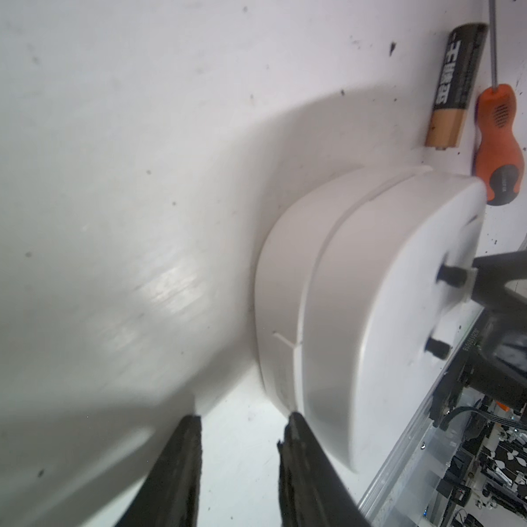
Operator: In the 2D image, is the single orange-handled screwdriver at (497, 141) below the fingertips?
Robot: No.
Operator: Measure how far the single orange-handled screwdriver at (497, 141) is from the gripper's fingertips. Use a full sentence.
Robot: The gap between the jaw tips and the single orange-handled screwdriver at (497, 141) is about 22.5 cm.
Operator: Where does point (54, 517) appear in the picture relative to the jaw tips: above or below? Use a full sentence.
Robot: Point (54, 517) appears below the jaw tips in the picture.
